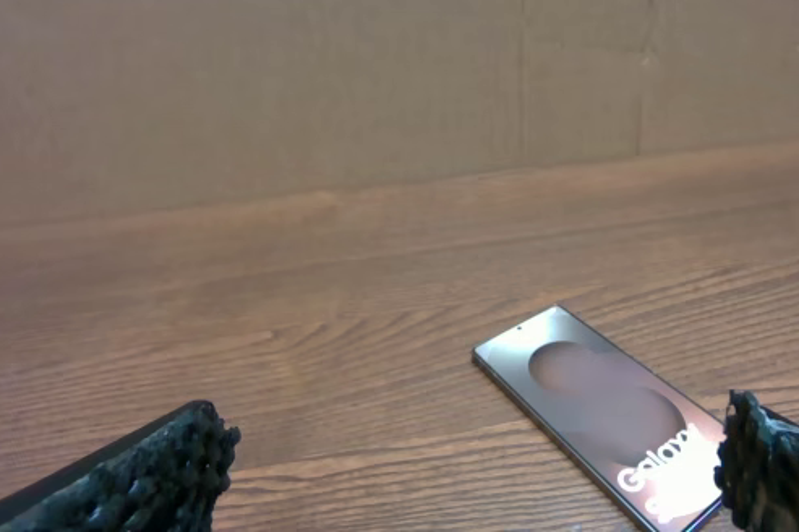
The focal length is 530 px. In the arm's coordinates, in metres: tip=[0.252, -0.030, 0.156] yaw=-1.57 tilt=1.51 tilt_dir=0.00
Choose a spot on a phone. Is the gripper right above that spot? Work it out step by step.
Phone: at (637, 435)
Where the gripper would land: below the image
Offset right in the image ≈ 0.081 m
Offset up in the image ≈ 0.129 m
Image right, in the arm's axes = (cos(yaw), sin(yaw)) = (cos(-1.57), sin(-1.57)) = (0.001, -1.000)
Image up, in the arm's axes = (-sin(yaw), cos(yaw)) = (1.000, 0.001)
Move = offset right * image right + offset up * image up = 0.081 * (0.001, -1.000) + 0.129 * (1.000, 0.001) = (0.129, -0.081) m
New position = tip + move = (0.252, -0.030) + (0.129, -0.081) = (0.381, -0.111) m
Length of the move = sqrt(0.129^2 + (-0.081)^2) = 0.152 m
Lined up (within 0.02 m)? 0.152 >= 0.02, so no
